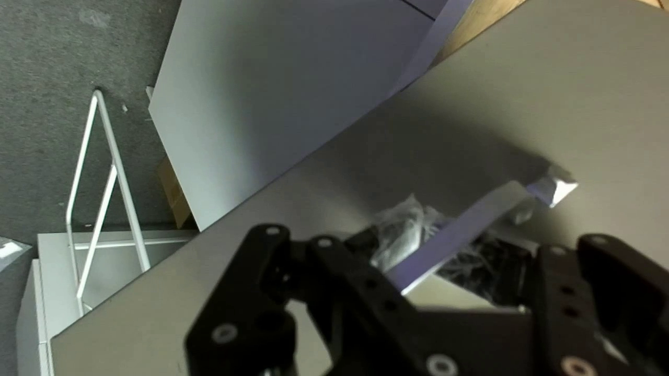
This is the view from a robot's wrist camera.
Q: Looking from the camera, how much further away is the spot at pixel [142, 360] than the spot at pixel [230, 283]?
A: Approximately 94 mm.
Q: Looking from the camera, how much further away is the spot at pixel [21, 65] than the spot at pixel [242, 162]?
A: Approximately 221 mm.
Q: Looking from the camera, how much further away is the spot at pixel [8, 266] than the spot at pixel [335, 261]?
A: Approximately 1146 mm.
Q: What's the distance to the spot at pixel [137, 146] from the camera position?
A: Approximately 1208 mm.
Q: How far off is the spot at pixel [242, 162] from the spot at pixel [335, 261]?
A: Approximately 613 mm.
